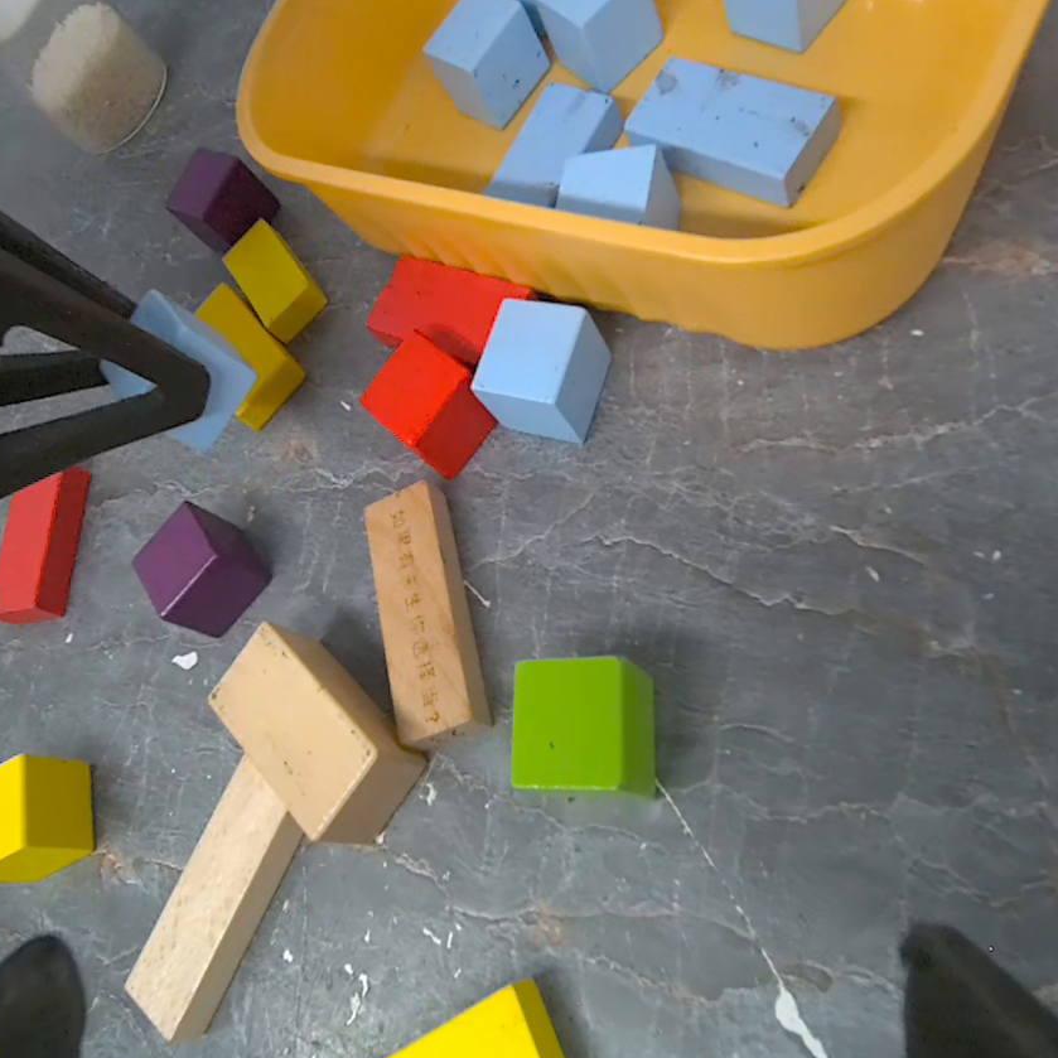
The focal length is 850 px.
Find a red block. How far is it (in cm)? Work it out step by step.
Location: (418, 395)
Edge pixels: (384, 366), (481, 442)
Size in pixels = sqrt((481 - 384)^2 + (442 - 366)^2) = 123 px
Actual size: about 3.9 cm
Distance from the camera = focal length * actual size / size in pixels = 850 * 3.9 / 123 = 27.0 cm
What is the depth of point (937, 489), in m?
0.220
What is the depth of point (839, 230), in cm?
18.4
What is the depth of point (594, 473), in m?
0.264
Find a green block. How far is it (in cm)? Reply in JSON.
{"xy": [585, 705], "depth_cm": 20.9}
